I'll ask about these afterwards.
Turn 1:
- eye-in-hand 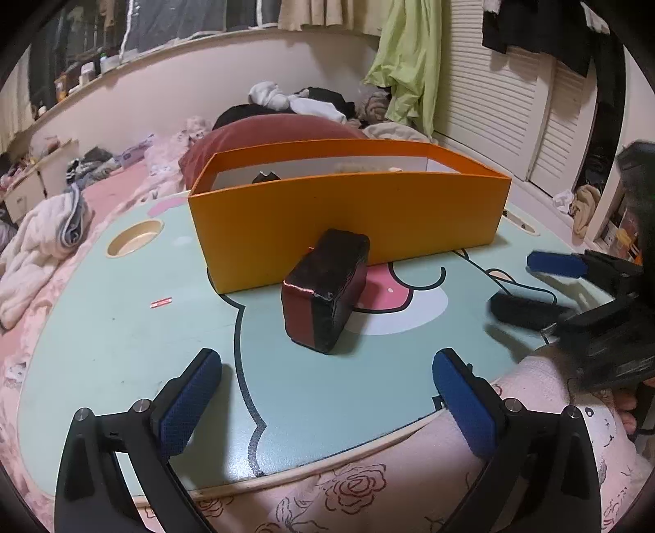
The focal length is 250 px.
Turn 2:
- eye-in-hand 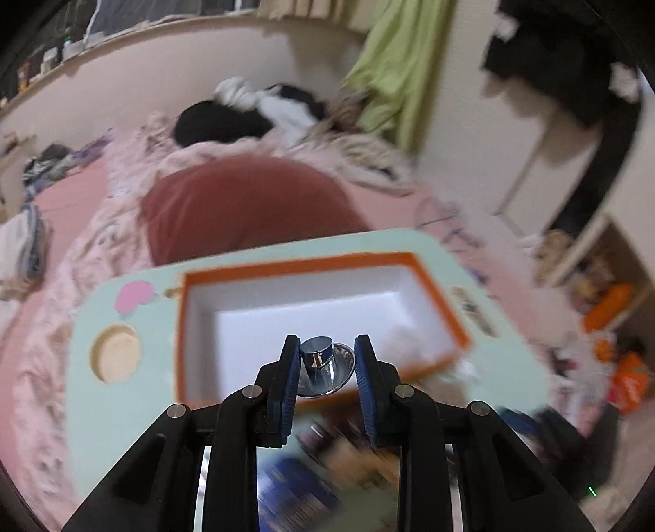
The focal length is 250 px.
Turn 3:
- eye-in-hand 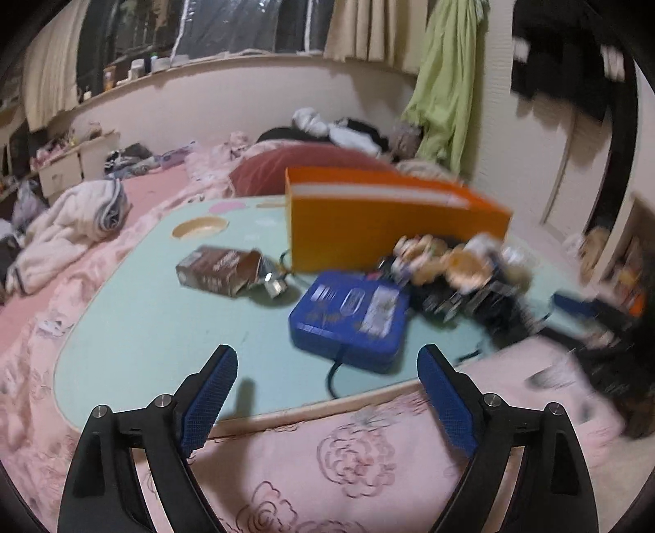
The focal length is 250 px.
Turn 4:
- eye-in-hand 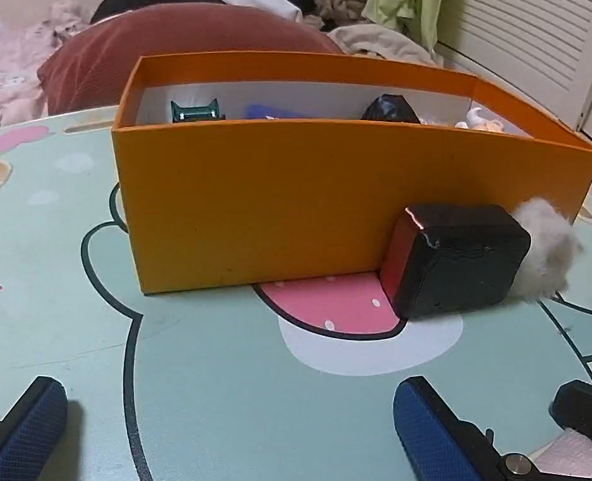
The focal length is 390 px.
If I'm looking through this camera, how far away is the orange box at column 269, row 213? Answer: Around 0.135 meters.
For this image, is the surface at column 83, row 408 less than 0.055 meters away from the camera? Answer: No.
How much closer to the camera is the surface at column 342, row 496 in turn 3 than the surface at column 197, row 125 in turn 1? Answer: 0.818 meters.
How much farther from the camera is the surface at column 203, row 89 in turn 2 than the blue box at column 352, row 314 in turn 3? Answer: 0.677 meters.
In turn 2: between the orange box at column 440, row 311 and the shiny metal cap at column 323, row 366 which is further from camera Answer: The orange box.
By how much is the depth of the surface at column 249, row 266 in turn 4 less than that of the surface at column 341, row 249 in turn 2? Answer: 0.211 meters.
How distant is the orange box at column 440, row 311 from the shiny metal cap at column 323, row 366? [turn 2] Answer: Around 0.167 meters.
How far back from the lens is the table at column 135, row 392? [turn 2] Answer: Around 0.173 meters.
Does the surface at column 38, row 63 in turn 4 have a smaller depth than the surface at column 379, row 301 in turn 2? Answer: No.
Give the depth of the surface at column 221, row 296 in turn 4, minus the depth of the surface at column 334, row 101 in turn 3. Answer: -1.012 meters.
